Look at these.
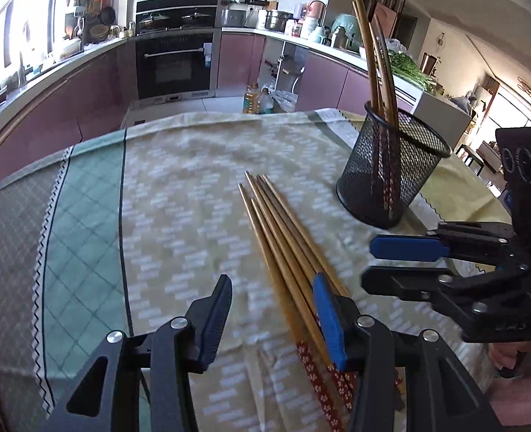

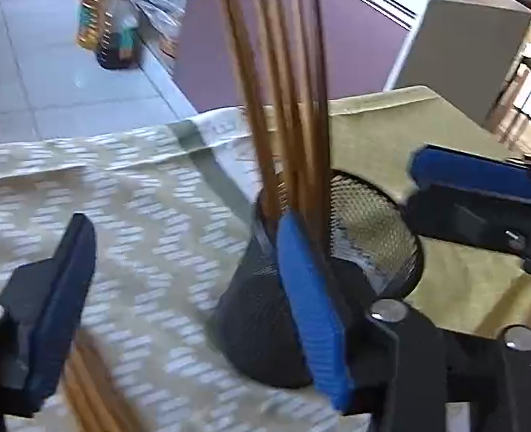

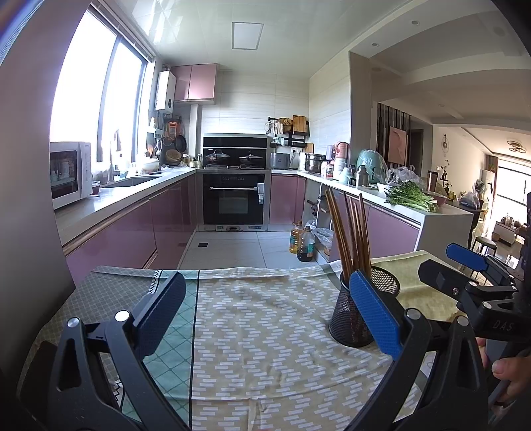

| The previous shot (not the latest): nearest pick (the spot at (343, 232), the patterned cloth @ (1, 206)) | the patterned cloth @ (1, 206) |
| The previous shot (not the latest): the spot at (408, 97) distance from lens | 0.576 metres |
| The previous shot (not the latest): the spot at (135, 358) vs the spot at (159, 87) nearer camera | the spot at (135, 358) |
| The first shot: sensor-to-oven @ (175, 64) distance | 1.732 metres |
